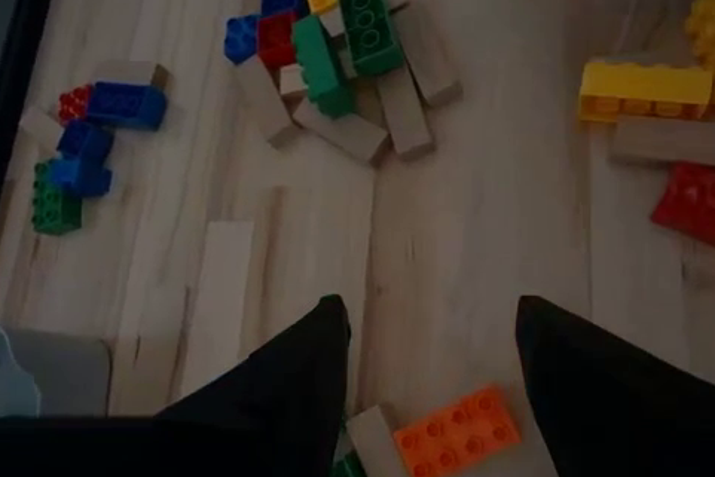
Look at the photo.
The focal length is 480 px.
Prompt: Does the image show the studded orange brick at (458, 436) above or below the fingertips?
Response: Below

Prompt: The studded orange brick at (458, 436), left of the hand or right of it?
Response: Right

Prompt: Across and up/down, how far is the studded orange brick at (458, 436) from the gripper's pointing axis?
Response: Right 25 millimeters, down 136 millimeters

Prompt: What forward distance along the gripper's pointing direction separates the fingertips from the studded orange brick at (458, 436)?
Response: 114 millimeters

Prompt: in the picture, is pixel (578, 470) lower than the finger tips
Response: Yes

